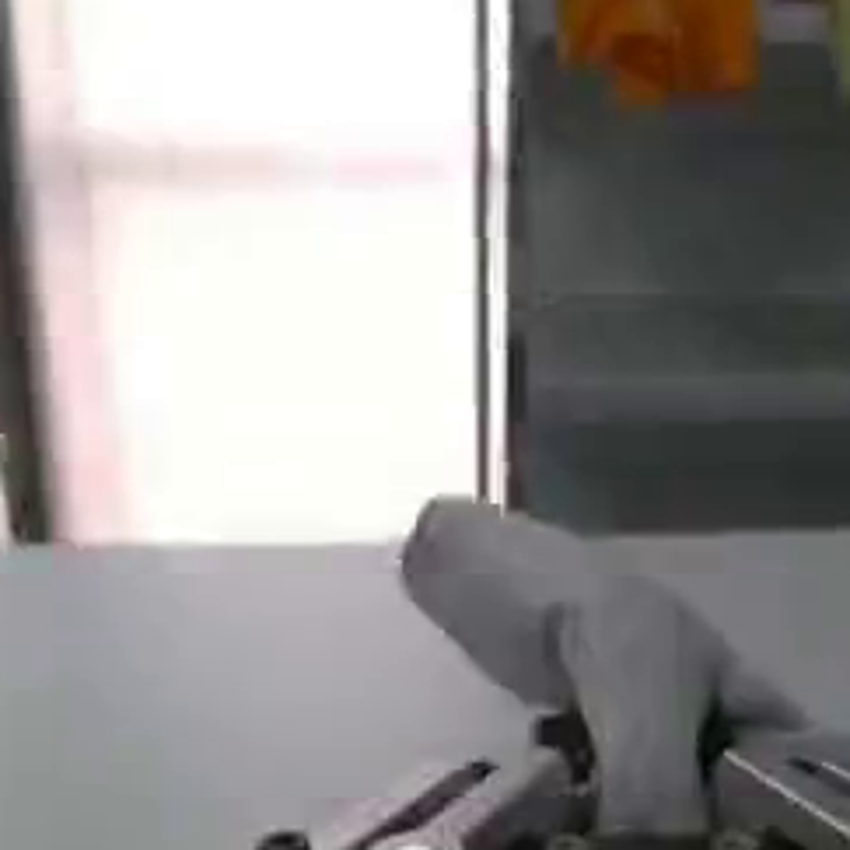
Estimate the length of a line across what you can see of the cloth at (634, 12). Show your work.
Real size ≈ 18.0 cm
Edges: (561, 12), (757, 12)
Apparent size = 757 - 561 = 196 px
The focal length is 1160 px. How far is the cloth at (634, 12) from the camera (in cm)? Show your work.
Distance from the camera = focal length * real size / apparent size = 1160 * 18.0 / 196 = 106.5 cm
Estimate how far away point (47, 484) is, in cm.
173.7
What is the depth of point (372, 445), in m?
1.75
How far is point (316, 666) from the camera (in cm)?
48.2
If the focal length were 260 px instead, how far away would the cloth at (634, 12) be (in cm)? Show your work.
Distance from the camera = focal length * real size / apparent size = 260 * 18.0 / 196 = 23.9 cm
